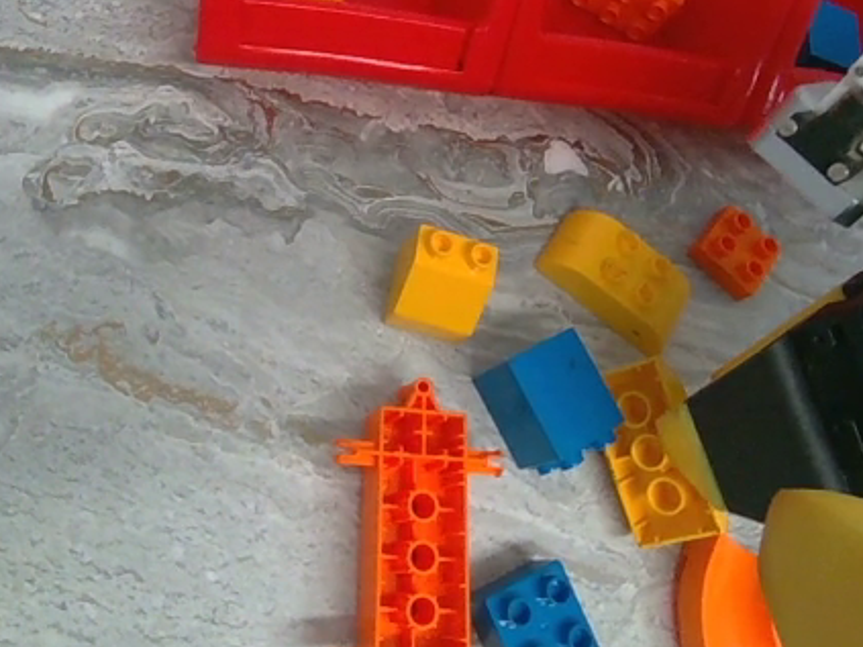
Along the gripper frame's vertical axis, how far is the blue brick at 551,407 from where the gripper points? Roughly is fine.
10 centimeters down.
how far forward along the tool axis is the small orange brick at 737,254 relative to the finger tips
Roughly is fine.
Around 25 centimeters.
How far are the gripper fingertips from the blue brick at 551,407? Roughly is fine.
Around 20 centimeters.
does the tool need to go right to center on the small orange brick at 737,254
Yep.
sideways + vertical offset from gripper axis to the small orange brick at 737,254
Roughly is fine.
17 centimeters to the right, then 9 centimeters down.
